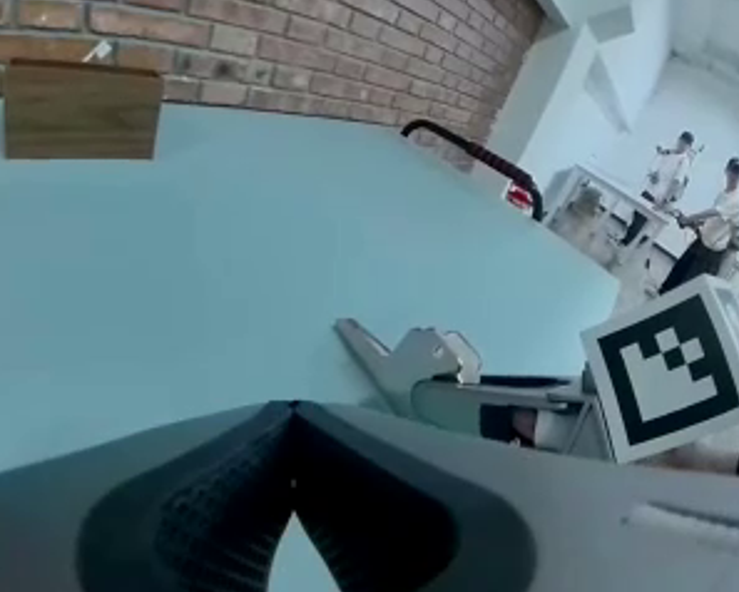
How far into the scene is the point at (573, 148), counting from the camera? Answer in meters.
Approximately 2.97 m.
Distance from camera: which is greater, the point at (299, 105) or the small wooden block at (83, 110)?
The point at (299, 105), I'd say.
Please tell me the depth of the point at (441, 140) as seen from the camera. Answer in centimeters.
Close to 143 cm.
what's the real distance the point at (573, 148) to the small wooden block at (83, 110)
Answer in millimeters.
My estimate is 3540 mm.
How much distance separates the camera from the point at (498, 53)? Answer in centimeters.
The camera is 131 cm from the point at (498, 53).
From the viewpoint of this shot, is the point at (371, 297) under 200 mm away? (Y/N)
N
